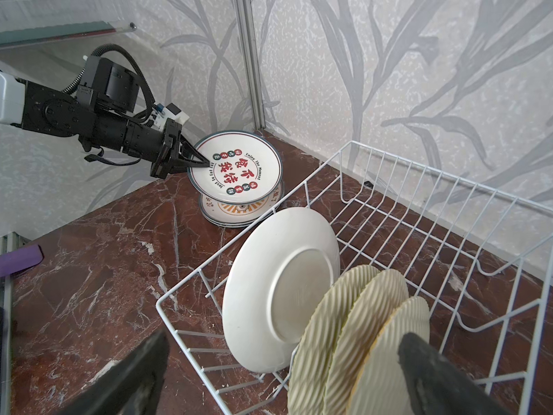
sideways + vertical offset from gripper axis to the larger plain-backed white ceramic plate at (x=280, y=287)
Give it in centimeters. 0.3 centimetres left / 10.3 centimetres down
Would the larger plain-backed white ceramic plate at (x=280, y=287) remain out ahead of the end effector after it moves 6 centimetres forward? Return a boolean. true
